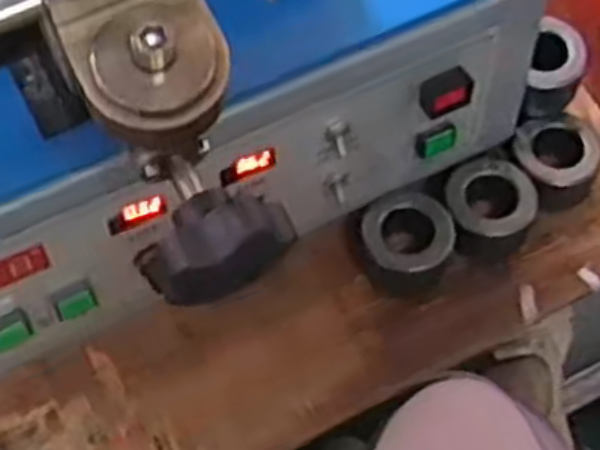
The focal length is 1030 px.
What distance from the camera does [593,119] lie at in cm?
75.6

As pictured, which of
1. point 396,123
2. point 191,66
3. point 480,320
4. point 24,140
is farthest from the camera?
point 480,320

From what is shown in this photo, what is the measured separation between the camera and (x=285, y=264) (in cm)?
66.5

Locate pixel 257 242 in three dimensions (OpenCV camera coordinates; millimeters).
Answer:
(-18, 7, 431)

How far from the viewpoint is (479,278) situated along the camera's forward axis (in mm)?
707

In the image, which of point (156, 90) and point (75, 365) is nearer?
point (156, 90)

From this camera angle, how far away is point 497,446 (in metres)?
0.653

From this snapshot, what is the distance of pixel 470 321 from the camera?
696 mm

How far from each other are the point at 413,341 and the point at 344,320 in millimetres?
48

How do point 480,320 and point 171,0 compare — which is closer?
point 171,0

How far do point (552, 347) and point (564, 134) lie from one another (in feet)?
1.128

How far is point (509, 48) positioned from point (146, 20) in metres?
0.276

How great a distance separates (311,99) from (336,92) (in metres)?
0.016

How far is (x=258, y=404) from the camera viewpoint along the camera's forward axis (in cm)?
64.7

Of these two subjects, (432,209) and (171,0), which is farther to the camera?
(432,209)

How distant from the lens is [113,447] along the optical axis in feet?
2.094

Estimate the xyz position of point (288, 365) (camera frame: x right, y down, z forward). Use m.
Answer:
(-0.007, 0.090, 0.658)

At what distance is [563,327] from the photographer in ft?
3.305

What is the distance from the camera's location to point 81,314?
0.608m

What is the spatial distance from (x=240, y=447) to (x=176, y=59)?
30.9cm

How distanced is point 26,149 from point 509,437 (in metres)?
0.349

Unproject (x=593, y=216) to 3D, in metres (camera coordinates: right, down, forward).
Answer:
(0.202, -0.006, 0.715)

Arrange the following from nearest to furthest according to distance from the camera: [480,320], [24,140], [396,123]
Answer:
[24,140] < [396,123] < [480,320]
